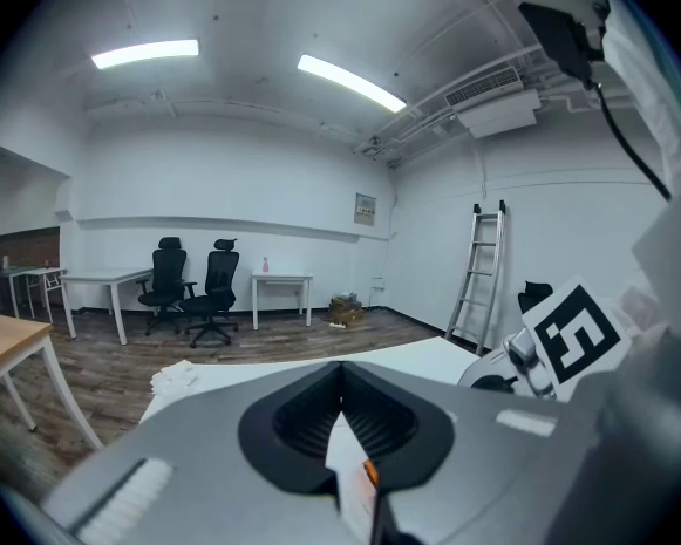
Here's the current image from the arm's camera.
how far between the surface at column 232, row 150 and the ladder at column 482, row 271
I need it in feet. Number only. -> 11.2
Estimate the camera's range to the surface at column 447, row 197. I need it in feet. Number only. -> 7.1
Roughly how far is the surface at column 437, row 143 from the surface at column 341, row 176 in the actual scene in feet? Number only. -> 5.1
Guess how far the ladder at column 482, row 271 is from the lens. I need it in feet. Number only. -> 5.5
